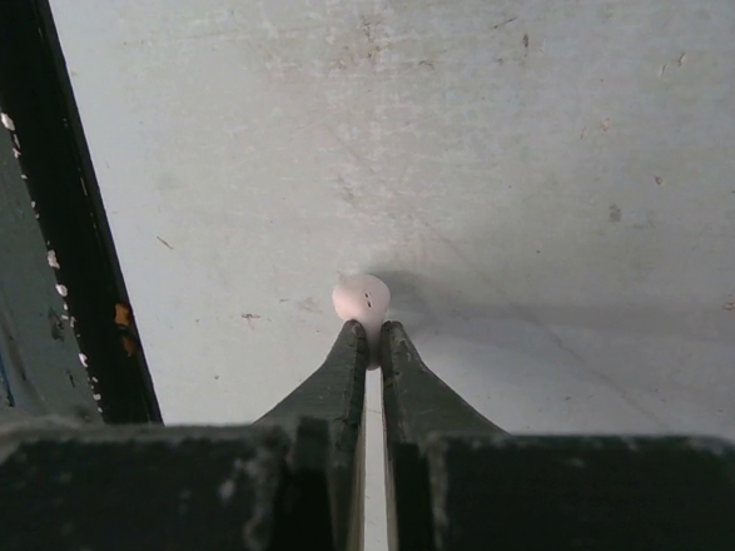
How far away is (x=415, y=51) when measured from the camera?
5.00 inches

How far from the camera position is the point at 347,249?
158mm

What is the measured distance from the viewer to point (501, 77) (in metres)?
0.122

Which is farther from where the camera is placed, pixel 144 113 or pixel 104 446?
pixel 144 113

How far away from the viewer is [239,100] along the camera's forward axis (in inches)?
5.99

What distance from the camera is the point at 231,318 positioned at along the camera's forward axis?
190 mm

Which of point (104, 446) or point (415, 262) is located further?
point (415, 262)

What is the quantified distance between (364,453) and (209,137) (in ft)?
0.357

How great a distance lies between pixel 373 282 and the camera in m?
0.155

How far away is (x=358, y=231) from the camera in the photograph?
154mm

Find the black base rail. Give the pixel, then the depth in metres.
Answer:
[54,219], 0.211 metres

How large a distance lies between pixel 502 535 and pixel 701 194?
111 mm

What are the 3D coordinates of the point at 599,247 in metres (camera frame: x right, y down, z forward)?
(0.056, -0.007, 0.128)

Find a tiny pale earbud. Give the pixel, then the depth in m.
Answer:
[361, 298], 0.152 m

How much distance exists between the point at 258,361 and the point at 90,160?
0.097 metres

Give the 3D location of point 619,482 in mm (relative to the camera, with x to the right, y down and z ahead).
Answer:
(15, 13, 32)

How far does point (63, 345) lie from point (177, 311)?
0.240 feet

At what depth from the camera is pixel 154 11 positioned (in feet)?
0.498

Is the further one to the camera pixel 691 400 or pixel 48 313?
pixel 48 313
